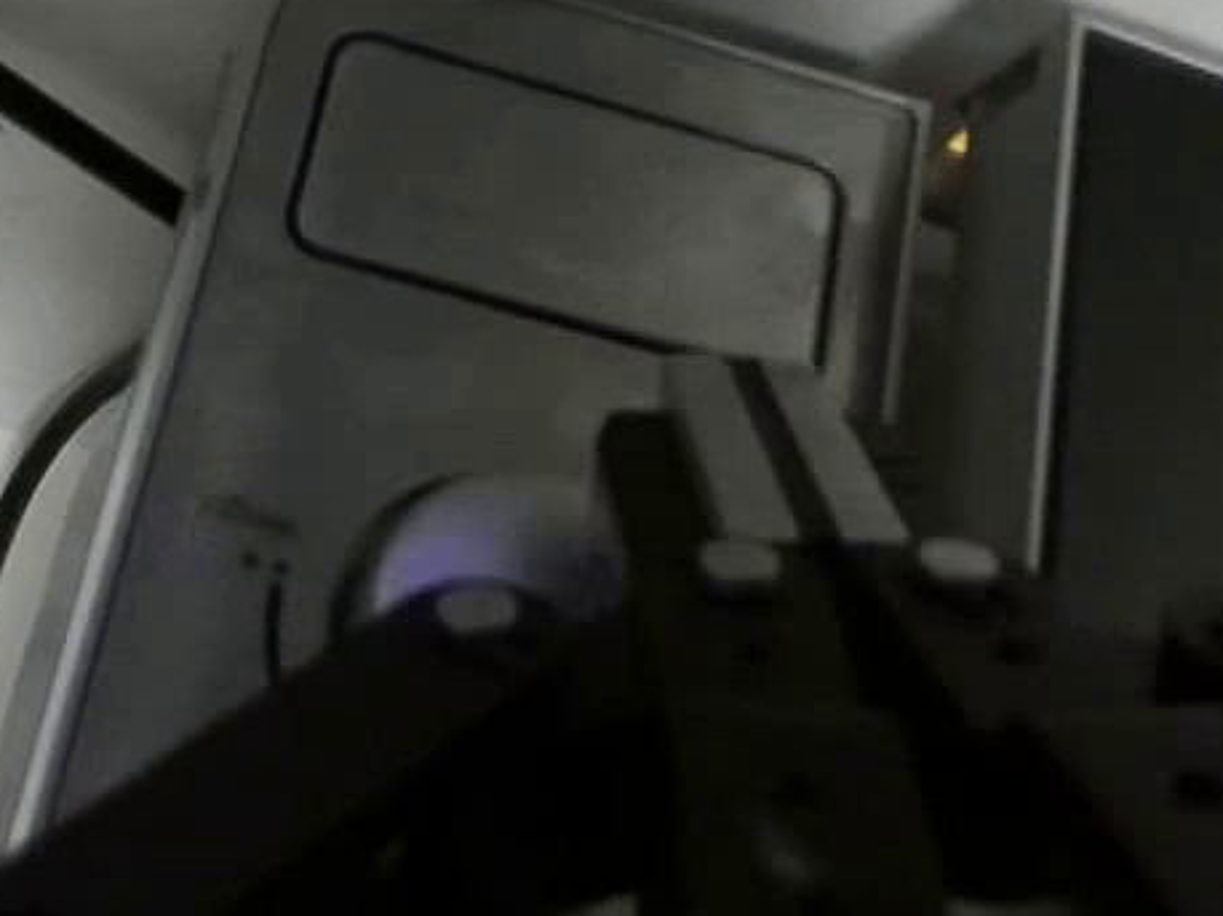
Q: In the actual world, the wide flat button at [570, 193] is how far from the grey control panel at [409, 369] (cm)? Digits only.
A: 2.8
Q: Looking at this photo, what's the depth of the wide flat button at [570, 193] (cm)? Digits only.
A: 20.2
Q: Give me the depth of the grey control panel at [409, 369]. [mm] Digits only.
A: 190
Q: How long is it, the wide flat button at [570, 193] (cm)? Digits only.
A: 6.0
